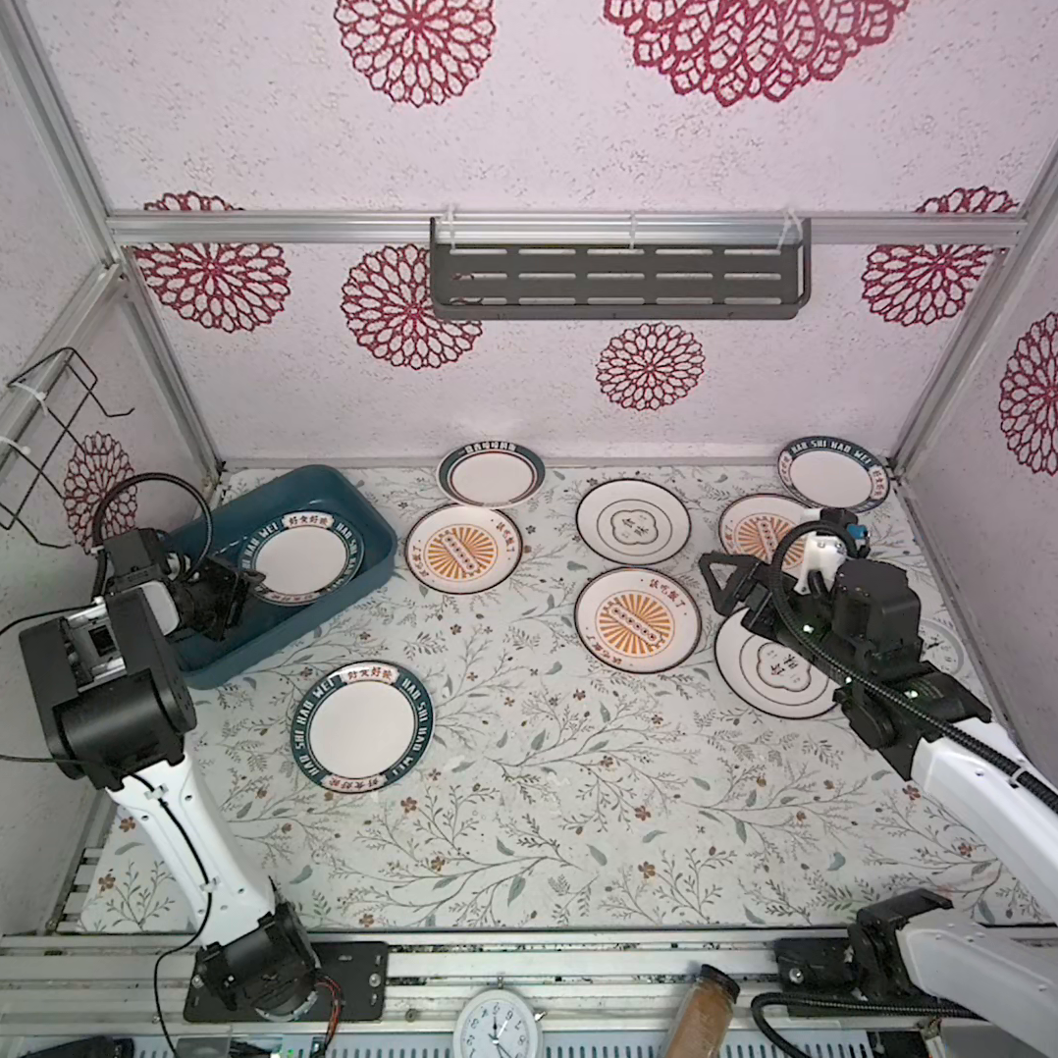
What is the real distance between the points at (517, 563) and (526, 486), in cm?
16.0
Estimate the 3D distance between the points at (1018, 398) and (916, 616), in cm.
61.3
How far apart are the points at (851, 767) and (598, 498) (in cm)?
53.0
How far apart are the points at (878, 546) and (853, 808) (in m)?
0.43
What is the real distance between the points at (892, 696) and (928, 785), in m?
0.07
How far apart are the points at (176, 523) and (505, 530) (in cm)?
48.5
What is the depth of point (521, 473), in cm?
122.3
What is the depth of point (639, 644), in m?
1.01
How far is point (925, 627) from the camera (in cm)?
99.1
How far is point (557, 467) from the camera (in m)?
1.24
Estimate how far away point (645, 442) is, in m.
1.27
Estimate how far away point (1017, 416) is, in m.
1.02
